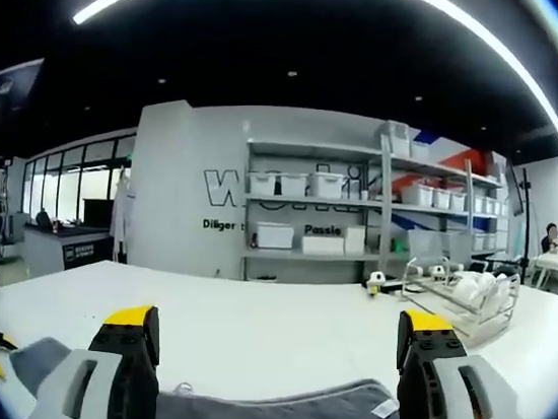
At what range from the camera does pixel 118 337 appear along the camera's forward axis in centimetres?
6.4

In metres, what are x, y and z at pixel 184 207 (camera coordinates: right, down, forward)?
(-1.247, -0.032, 2.645)

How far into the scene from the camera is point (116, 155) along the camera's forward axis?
313.1 centimetres

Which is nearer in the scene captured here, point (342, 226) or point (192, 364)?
point (192, 364)

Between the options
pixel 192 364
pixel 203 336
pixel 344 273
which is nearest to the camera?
pixel 192 364

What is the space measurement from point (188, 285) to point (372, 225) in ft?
7.867

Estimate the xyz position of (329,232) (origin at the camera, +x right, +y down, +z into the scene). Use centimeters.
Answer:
(64.4, 29.7, 269.8)

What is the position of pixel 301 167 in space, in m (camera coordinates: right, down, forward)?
(0.294, -0.535, 2.726)

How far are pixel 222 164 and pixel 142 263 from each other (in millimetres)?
1764

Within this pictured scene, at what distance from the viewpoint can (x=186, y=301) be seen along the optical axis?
66.9 centimetres

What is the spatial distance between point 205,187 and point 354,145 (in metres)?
2.097

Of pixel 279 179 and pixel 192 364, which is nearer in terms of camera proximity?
pixel 192 364

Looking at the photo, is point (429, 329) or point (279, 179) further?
point (279, 179)

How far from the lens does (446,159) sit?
2.841m

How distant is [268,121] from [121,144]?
2863 mm

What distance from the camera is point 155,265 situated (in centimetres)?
251.1

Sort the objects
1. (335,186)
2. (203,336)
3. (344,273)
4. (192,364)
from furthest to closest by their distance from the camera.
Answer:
(344,273)
(335,186)
(203,336)
(192,364)

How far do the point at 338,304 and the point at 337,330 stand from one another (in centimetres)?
20.6

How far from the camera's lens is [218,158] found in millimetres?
2707

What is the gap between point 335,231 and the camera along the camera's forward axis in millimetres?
2700

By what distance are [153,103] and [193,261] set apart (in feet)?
7.875

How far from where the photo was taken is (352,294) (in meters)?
0.848

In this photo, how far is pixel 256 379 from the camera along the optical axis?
0.321 metres
